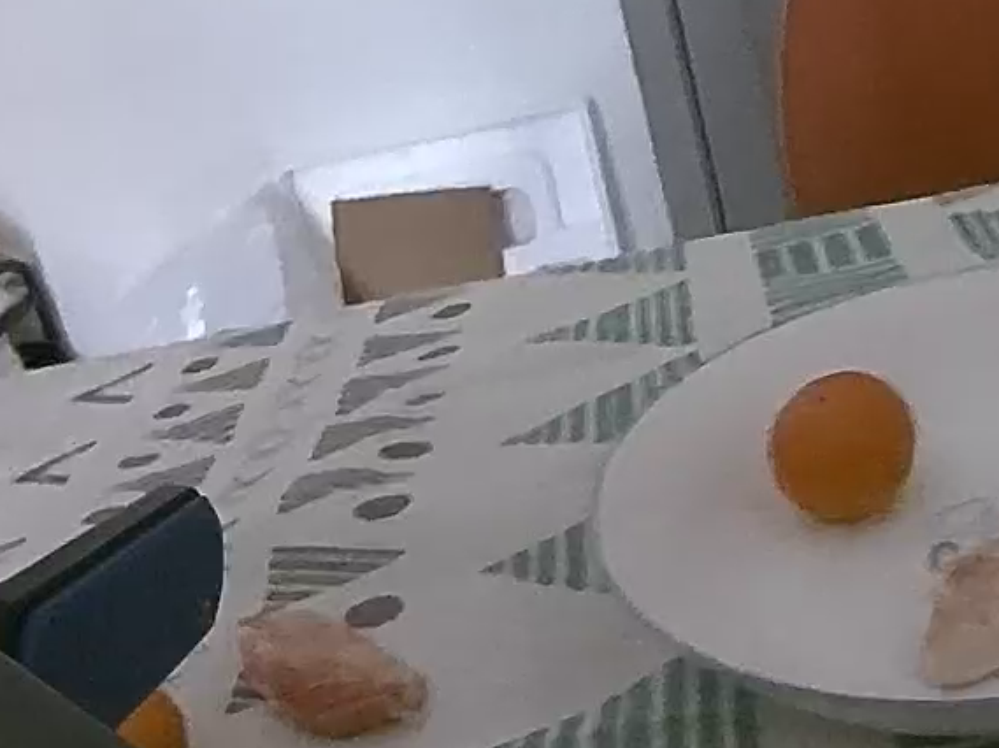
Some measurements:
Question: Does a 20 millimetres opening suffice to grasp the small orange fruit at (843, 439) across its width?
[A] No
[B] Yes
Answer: A

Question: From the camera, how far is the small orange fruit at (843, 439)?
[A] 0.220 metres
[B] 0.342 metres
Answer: B

